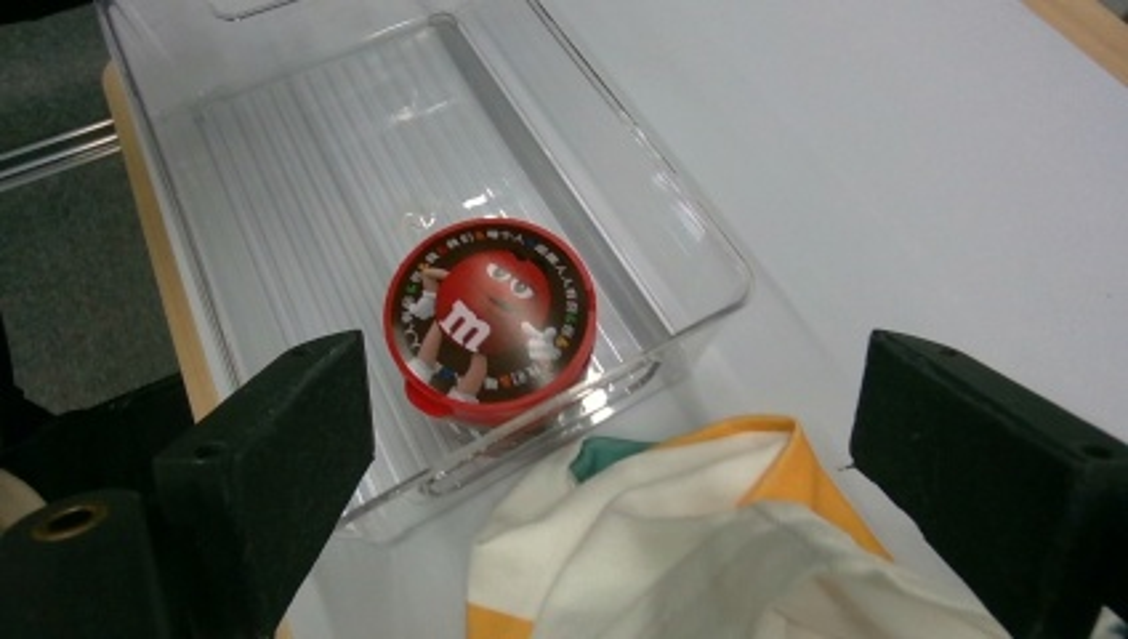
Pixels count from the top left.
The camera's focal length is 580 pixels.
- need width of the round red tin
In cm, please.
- 6.2 cm.
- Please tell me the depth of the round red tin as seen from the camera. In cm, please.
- 17.3 cm.
